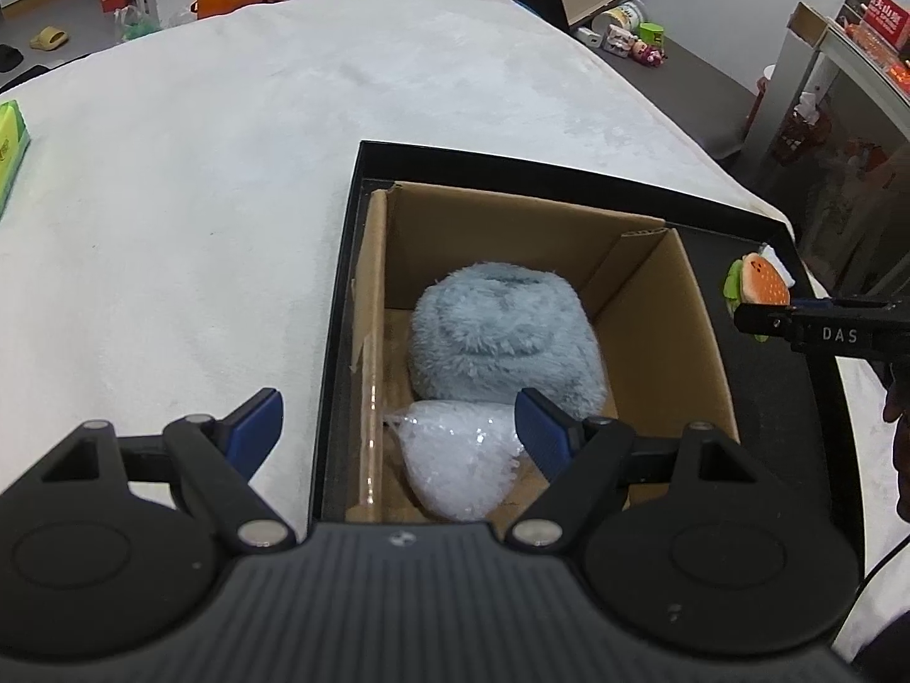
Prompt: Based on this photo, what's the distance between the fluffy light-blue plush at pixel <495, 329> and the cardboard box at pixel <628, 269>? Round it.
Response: Approx. 11 centimetres

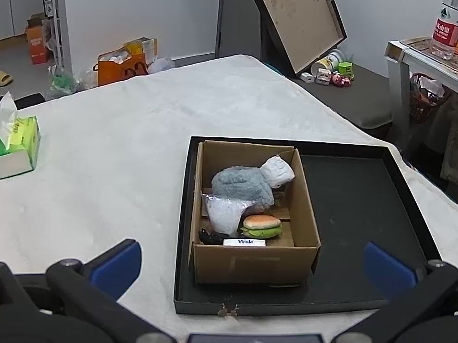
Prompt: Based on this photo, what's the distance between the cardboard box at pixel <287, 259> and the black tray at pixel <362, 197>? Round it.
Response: Approx. 28 centimetres

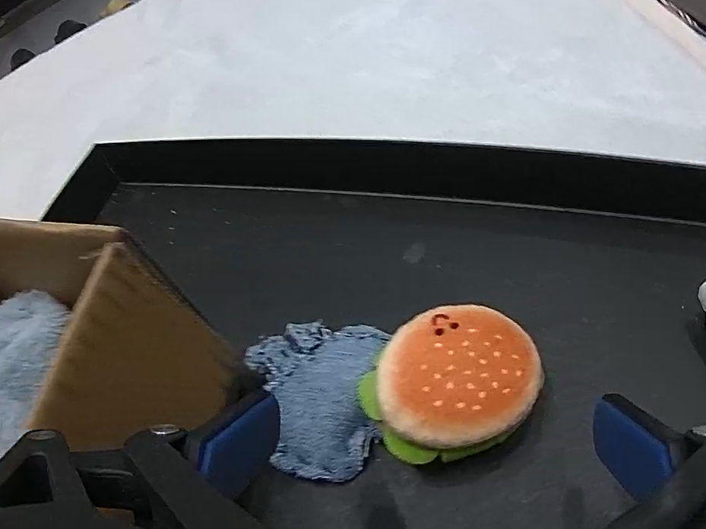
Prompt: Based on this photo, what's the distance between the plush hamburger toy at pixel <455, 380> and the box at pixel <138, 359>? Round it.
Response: Approx. 10 centimetres

